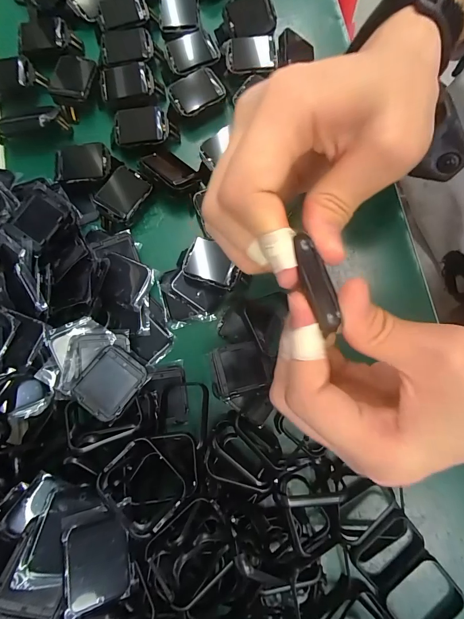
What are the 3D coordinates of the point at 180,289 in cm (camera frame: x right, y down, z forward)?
(-3.7, -1.4, 22.9)

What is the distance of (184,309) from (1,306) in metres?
0.119

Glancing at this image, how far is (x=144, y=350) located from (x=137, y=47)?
0.241 meters

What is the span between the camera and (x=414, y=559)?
0.666ft

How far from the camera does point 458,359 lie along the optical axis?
0.118 m

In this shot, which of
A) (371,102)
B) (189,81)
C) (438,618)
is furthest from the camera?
(189,81)

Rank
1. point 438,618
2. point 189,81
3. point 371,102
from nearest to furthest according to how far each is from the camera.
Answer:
point 371,102, point 438,618, point 189,81

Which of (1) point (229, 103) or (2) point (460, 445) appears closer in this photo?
(2) point (460, 445)

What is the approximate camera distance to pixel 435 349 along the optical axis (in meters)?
0.121

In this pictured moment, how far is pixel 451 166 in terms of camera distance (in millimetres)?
179

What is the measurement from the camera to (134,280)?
0.747 feet

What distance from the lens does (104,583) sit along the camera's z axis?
0.527 feet

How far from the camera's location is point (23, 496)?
164 millimetres

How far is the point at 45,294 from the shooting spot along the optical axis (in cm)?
21.3

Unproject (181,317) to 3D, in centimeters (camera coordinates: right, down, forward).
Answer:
(-3.6, 0.6, 23.3)

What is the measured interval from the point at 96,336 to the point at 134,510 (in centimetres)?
10.3

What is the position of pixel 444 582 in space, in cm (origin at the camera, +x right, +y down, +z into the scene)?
(13.7, 17.6, 20.8)

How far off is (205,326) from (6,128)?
20.9cm

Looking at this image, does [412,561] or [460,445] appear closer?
[460,445]

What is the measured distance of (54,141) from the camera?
261 millimetres

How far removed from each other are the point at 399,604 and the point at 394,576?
0.029m

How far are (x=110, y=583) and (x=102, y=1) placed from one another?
40.8 centimetres

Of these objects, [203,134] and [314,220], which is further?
[203,134]
